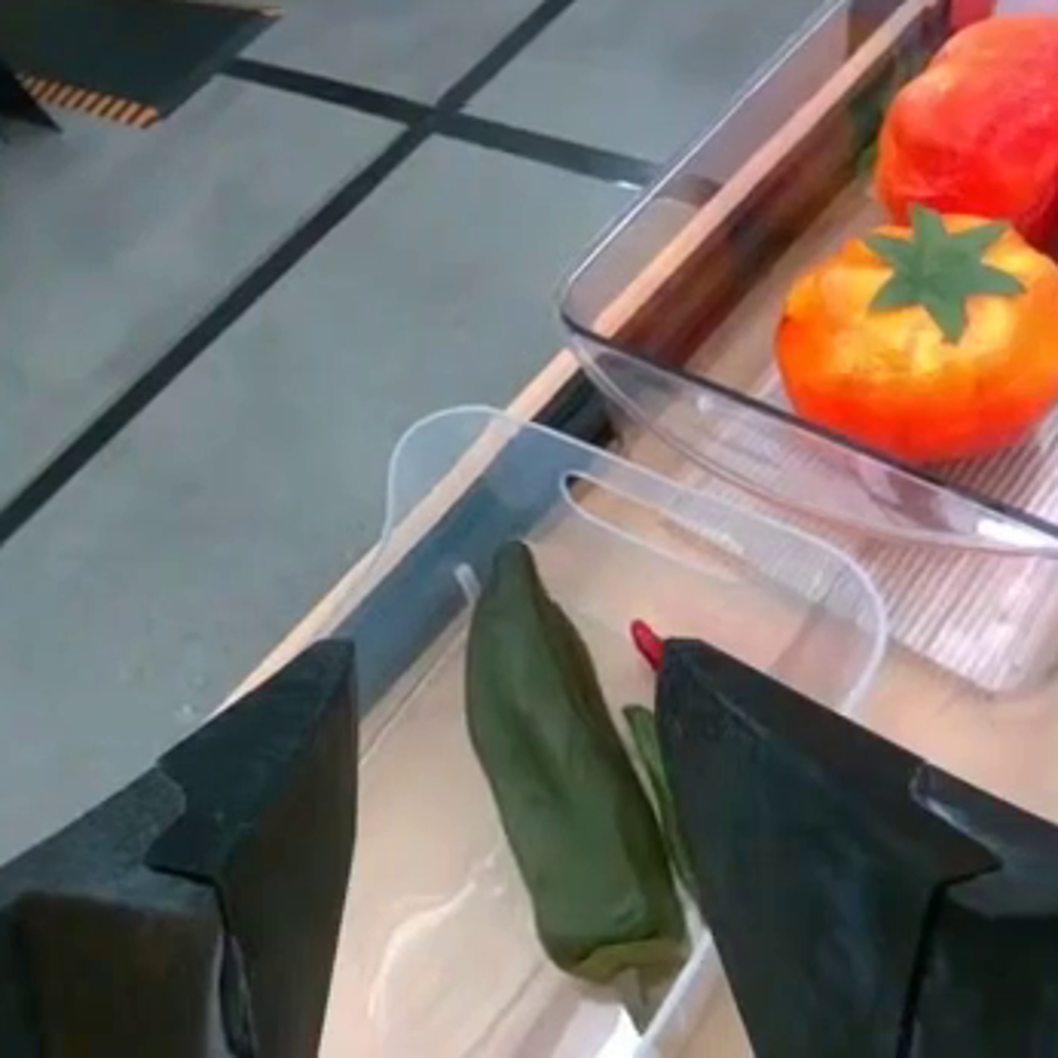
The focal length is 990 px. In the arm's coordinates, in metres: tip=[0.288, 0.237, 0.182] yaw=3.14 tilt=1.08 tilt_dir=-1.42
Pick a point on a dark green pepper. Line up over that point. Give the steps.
Dark green pepper: at (561, 781)
Going straight down, the gripper lands: below the picture
Gap right in the picture ≈ -0.015 m
Gap up in the picture ≈ 0.059 m
Picture right, in the arm's axes = (cos(yaw), sin(yaw)) = (cos(3.14), sin(3.14)) = (-1.000, 0.002)
Picture up, in the arm's axes = (-sin(yaw), cos(yaw)) = (-0.002, -1.000)
Move = gap right × picture right + gap up × picture up = -0.015 × (-1.000, 0.002) + 0.059 × (-0.002, -1.000) = (0.015, -0.059) m
New position = tip + move = (0.288, 0.237) + (0.015, -0.059) = (0.303, 0.178) m
Distance to move = √(0.015² + (-0.059)²) = 0.061 m
Lined up before moving (within 0.02 m)? 0.061 ≥ 0.02, so no
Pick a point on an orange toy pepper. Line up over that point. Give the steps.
Orange toy pepper: at (931, 331)
Going straight down, the gripper lands: below the picture
Gap right in the picture ≈ 0.106 m
Gap up in the picture ≈ 0.161 m
Picture right, in the arm's axes = (cos(yaw), sin(yaw)) = (cos(3.14), sin(3.14)) = (-1.000, 0.002)
Picture up, in the arm's axes = (-sin(yaw), cos(yaw)) = (-0.002, -1.000)
Move = gap right × picture right + gap up × picture up = 0.106 × (-1.000, 0.002) + 0.161 × (-0.002, -1.000) = (-0.106, -0.161) m
New position = tip + move = (0.288, 0.237) + (-0.106, -0.161) = (0.182, 0.076) m
Distance to move = √((-0.106)² + (-0.161)²) = 0.193 m
Lined up before moving (within 0.02 m)? 0.193 ≥ 0.02, so no
